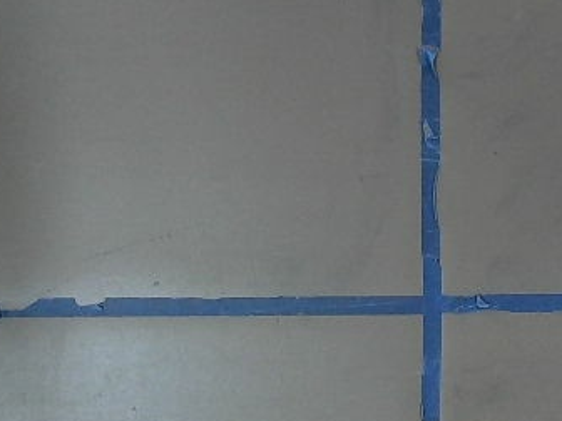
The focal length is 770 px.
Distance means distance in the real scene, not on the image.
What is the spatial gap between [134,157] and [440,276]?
6.72 inches

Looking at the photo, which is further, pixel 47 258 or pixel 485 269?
pixel 47 258

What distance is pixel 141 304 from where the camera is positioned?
0.42 metres

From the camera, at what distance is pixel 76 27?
41.8cm

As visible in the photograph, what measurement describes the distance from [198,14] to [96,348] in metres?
0.18

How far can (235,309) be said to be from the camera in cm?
41.5

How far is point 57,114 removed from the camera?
16.58 inches

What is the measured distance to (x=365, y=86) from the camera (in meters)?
0.40

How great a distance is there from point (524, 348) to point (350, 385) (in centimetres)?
9.6

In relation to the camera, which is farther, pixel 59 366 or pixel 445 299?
pixel 59 366

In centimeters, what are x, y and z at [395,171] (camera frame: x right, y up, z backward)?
(5.9, 2.1, -40.1)

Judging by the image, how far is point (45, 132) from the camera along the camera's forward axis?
16.63 inches

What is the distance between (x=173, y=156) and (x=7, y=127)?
8.6 cm

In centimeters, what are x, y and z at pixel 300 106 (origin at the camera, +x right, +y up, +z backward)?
(1.0, 5.3, -40.6)

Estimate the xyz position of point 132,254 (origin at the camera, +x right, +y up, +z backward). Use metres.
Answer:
(-0.077, -0.024, -0.420)

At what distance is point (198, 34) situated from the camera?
1.348ft

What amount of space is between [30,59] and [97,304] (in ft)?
0.43

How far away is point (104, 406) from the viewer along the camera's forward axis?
1.395 feet

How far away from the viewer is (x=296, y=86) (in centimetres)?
40.6

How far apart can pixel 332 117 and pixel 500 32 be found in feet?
0.32
